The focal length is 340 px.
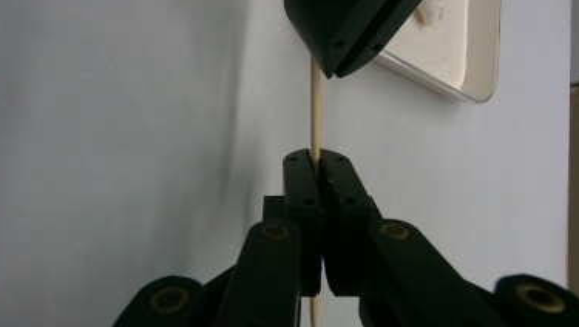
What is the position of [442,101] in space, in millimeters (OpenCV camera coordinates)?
(94, -39, 206)

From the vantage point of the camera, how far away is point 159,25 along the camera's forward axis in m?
0.102

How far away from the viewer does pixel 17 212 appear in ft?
0.263

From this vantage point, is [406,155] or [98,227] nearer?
[98,227]

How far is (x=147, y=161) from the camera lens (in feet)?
0.326

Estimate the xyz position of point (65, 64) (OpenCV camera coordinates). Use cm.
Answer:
(-5.9, -2.6, 8.7)

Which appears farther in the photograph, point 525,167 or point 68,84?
point 525,167

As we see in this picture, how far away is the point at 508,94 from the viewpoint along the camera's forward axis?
26.9 centimetres

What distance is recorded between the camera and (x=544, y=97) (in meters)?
0.320

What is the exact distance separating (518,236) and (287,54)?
0.848ft

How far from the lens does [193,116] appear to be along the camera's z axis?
0.108 meters

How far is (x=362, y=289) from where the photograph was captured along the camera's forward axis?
0.230 feet

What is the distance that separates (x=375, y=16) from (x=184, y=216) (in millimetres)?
79

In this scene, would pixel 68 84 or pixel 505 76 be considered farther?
pixel 505 76

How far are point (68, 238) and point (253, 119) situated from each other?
68 millimetres

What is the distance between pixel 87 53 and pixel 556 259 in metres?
0.424

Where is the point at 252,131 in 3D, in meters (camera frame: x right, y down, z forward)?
(-0.014, -0.012, 0.122)

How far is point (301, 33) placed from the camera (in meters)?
0.080

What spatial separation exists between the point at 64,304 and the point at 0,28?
7.1cm

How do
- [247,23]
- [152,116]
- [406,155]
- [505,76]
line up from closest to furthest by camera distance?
[152,116] → [247,23] → [406,155] → [505,76]

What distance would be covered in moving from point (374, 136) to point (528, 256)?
0.743 feet

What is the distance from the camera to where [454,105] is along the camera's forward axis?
21.6 cm

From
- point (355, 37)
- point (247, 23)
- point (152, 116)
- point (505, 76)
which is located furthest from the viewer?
point (505, 76)
